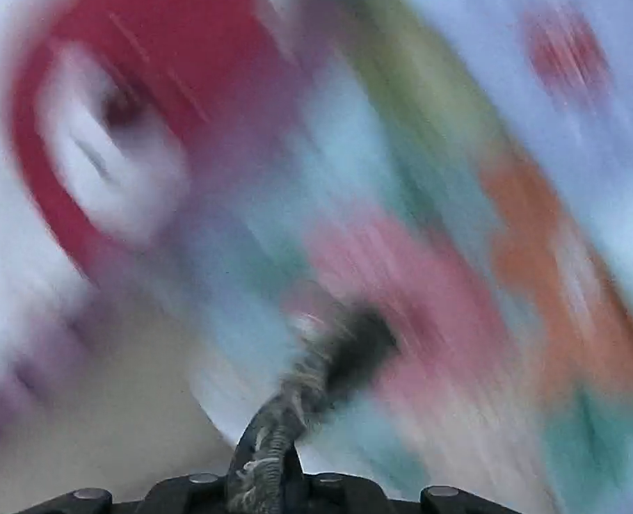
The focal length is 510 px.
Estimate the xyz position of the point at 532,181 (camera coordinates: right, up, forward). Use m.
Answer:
(0.132, 0.050, 0.300)

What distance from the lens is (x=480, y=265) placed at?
13.26 inches

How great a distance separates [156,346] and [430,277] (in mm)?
192

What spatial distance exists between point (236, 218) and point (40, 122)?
13.7 cm

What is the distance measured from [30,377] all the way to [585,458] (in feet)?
1.189

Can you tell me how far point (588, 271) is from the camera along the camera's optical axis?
279 millimetres

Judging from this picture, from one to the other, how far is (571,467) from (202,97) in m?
0.312

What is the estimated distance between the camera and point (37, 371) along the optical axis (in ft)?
1.029

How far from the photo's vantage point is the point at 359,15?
31.2 cm

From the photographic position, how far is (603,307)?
0.268 metres

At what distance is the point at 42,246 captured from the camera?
294mm

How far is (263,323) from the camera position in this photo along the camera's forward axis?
0.342m

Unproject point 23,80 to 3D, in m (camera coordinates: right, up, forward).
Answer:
(-0.172, 0.115, 0.271)

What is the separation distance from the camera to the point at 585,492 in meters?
0.258

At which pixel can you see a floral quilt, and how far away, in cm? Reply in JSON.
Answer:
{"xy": [581, 204], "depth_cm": 23.8}

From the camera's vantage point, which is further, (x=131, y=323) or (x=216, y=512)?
(x=131, y=323)

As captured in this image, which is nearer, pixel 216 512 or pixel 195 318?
pixel 216 512
